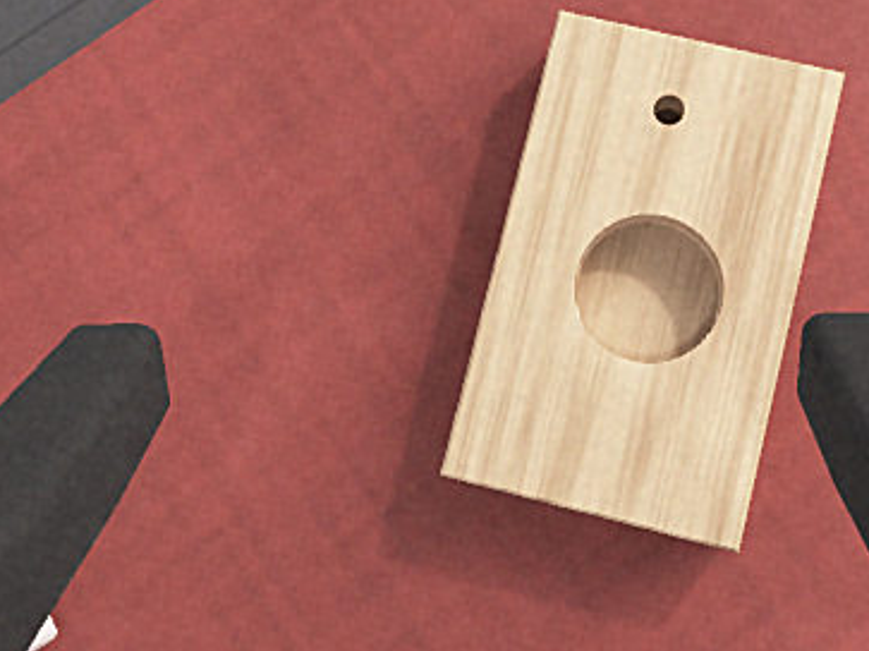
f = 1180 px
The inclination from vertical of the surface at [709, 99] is 90°.
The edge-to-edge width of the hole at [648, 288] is 0.9 inches.
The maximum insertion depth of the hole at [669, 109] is 0.4 inches.
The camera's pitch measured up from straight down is 10°.
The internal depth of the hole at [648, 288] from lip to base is 0.4 inches.
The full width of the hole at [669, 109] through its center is 0.2 inches.
